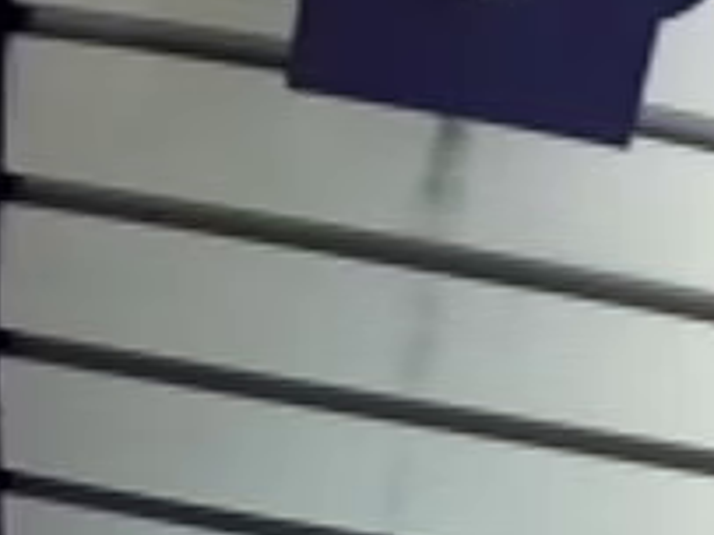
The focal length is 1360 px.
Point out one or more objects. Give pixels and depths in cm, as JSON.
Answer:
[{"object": "dark blue square block", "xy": [402, 19], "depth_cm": 27.8}]

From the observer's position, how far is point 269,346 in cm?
39.3

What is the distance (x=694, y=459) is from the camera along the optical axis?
15.61 inches

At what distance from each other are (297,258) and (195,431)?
6.7 cm

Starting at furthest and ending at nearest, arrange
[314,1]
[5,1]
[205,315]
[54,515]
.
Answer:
1. [54,515]
2. [205,315]
3. [5,1]
4. [314,1]

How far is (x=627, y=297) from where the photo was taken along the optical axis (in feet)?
1.242

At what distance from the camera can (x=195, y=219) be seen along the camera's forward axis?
384mm

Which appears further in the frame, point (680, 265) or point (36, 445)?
point (36, 445)

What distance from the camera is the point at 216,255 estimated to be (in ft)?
1.255

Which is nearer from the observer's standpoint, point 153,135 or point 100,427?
point 153,135

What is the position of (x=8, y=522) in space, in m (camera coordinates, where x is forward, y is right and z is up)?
(0.429, -0.116, -0.081)

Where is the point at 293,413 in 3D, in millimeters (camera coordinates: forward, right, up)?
(401, -19, -43)

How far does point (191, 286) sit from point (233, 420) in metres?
0.045

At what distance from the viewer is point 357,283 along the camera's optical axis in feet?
1.253

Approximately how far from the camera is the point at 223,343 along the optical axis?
393 mm

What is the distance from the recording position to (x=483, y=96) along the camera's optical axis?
28.3cm

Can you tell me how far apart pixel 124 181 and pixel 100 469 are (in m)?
0.097

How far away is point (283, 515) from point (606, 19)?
205 mm
